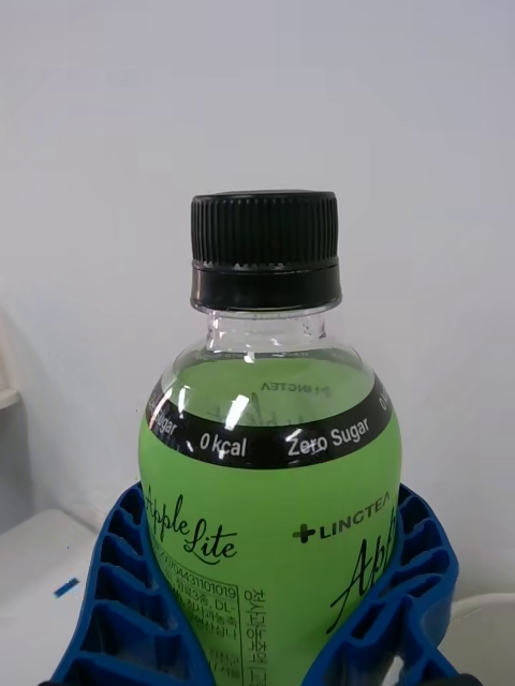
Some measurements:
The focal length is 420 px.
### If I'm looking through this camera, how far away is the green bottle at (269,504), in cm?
11.6 centimeters

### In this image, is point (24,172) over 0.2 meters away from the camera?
Yes

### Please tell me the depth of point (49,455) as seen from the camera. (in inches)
33.9 inches

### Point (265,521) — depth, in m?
0.117 meters

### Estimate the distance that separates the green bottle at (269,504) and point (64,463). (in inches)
33.0 inches

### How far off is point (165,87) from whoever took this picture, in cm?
39.3 centimeters

